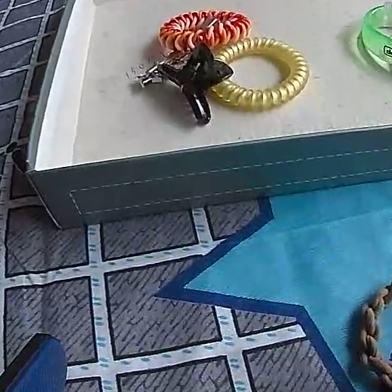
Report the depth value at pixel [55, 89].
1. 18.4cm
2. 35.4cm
1. 18.4cm
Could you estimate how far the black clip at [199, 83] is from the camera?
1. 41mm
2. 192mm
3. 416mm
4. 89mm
2. 192mm
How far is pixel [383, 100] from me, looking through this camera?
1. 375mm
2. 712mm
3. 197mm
3. 197mm
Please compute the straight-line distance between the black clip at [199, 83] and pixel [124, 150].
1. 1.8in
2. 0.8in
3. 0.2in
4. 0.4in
1. 1.8in
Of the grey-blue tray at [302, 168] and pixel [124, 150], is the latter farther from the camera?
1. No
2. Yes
2. Yes
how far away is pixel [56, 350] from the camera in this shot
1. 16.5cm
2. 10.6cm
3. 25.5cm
2. 10.6cm
